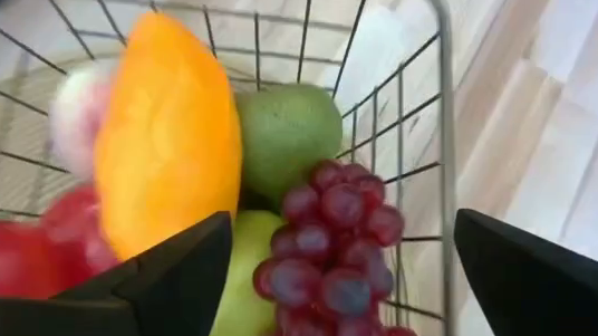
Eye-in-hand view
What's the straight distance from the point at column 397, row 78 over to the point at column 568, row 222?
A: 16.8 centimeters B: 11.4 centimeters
A
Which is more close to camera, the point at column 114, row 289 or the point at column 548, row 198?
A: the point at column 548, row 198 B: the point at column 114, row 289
B
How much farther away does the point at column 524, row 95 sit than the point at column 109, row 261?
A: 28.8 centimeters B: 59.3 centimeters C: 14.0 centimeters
C
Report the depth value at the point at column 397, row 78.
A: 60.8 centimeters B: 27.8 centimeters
B
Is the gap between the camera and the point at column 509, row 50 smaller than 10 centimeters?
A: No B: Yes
A
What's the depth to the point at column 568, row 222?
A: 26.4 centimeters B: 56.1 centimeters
A
